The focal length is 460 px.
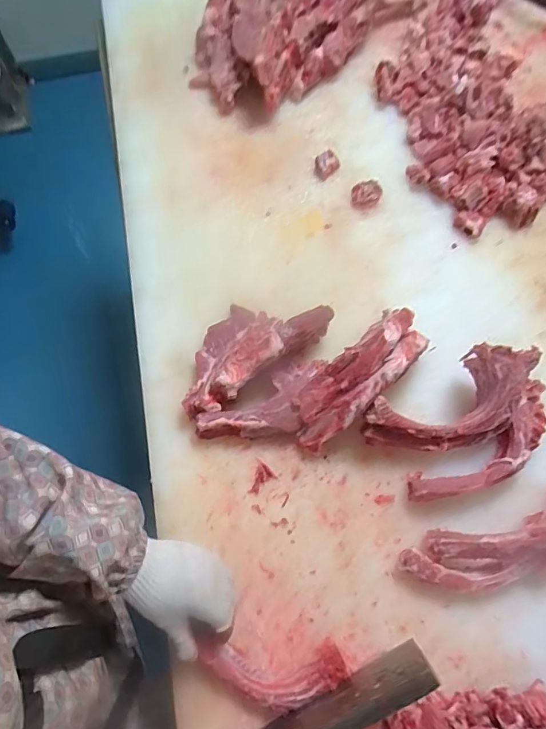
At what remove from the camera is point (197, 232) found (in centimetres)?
73.1

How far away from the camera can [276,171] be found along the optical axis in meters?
0.77

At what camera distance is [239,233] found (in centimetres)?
73.5

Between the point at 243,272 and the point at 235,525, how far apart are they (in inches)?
14.51

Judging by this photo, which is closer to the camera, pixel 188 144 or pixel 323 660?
pixel 323 660

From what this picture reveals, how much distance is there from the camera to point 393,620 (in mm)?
533

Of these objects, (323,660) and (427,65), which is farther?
(427,65)

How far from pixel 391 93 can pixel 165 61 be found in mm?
376

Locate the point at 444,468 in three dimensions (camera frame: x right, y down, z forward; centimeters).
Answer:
(22.7, 14.6, 61.0)

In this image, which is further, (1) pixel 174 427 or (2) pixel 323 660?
(1) pixel 174 427

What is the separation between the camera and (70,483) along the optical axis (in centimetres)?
38.9

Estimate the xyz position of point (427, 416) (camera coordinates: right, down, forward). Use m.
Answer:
(0.213, 0.081, 0.650)

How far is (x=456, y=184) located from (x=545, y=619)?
61.5cm

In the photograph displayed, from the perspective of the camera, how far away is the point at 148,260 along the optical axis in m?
0.71

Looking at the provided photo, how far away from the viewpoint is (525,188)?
0.75 m

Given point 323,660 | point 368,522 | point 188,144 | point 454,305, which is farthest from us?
point 188,144

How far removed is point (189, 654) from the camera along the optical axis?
1.488ft

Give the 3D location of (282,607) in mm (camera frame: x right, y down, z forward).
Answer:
(13, 313, 536)

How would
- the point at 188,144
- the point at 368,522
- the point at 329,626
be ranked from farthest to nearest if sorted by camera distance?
1. the point at 188,144
2. the point at 368,522
3. the point at 329,626

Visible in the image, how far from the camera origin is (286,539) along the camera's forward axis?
0.57 m

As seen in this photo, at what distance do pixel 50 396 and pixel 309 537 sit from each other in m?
1.90

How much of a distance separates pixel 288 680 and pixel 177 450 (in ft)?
1.05
